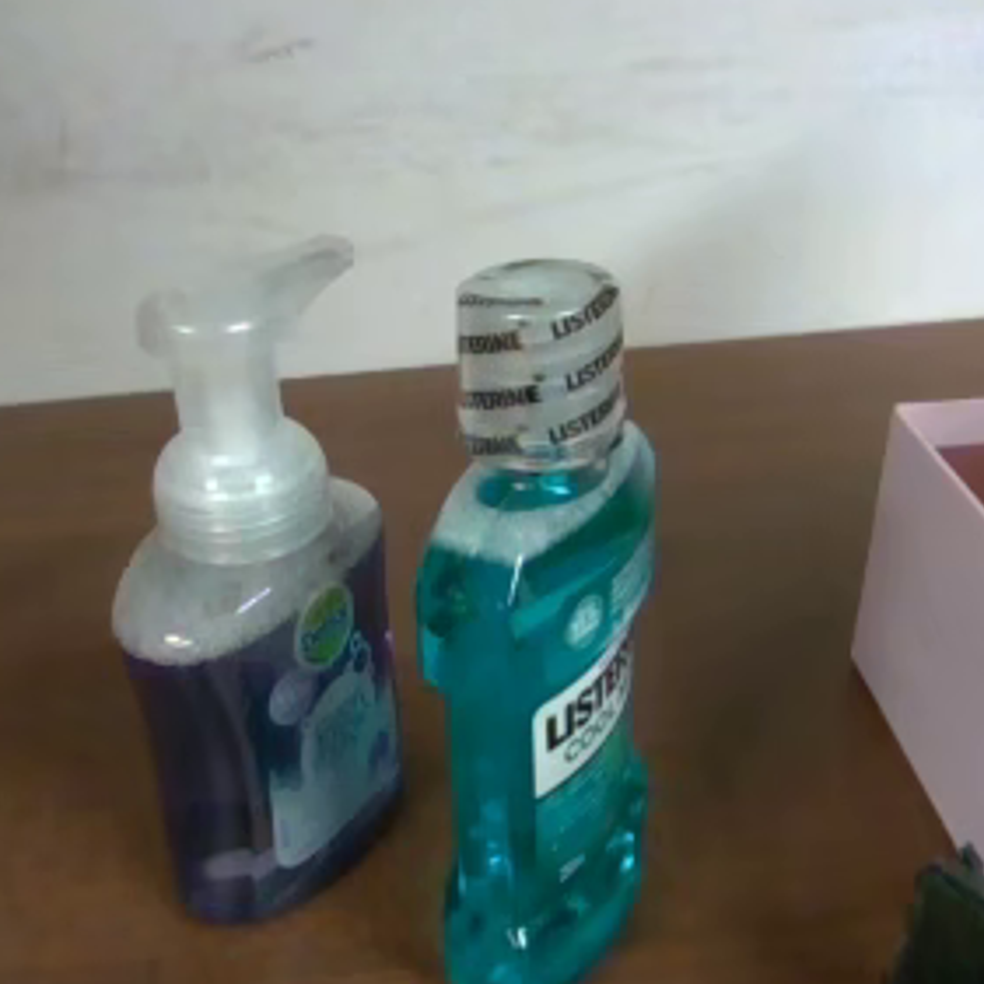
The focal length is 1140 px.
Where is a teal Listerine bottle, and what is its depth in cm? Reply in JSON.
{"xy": [537, 562], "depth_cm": 21.1}
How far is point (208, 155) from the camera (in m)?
0.571
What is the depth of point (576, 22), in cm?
54.0
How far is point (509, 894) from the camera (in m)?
0.252
